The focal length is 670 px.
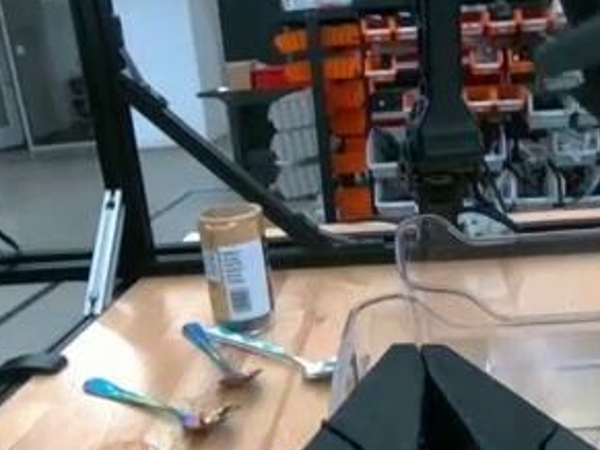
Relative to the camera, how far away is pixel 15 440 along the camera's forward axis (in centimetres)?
48.1

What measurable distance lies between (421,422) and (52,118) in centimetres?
533.2

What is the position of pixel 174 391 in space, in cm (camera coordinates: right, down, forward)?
(-9.7, 13.0, 52.4)

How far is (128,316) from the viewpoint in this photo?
2.277 feet

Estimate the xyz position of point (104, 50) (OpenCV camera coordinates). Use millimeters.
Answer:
(-208, -186, 741)

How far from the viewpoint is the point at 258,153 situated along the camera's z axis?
3.71 metres

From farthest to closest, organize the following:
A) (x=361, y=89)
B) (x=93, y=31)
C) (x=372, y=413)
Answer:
1. (x=361, y=89)
2. (x=93, y=31)
3. (x=372, y=413)

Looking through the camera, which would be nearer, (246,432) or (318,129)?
(246,432)

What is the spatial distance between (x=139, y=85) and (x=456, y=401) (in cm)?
72.2

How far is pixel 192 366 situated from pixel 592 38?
1.294 ft

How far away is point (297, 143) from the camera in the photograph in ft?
9.26

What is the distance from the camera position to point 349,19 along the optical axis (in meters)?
2.50

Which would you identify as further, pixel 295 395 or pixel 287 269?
pixel 287 269

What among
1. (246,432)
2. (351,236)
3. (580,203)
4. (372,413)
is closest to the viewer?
(372,413)

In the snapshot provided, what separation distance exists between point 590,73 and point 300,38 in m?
2.36

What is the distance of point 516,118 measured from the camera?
2.23 m

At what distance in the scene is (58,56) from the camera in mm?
4942

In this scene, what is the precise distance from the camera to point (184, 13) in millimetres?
4830

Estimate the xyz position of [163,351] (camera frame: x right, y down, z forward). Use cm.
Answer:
(-12.0, 11.3, 59.9)

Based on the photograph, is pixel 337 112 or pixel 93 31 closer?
pixel 93 31

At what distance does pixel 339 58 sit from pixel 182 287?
1.98 m

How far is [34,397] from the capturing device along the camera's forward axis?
1.787ft

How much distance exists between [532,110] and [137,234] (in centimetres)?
173.0
